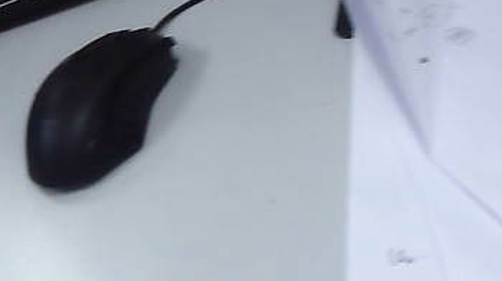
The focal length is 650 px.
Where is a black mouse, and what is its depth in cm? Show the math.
Position in the image: (94, 103)
Edge pixels: (42, 84), (145, 129)
Apparent size = √((145 - 42)² + (129 - 84)²) = 112 px
Physical size ≈ 6.2 cm
Distance = focal length × physical size / apparent size = 650 × 6.2 / 112 = 36.0 cm
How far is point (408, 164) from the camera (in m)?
0.276
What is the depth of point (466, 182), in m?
0.260
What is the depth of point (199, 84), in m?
0.368
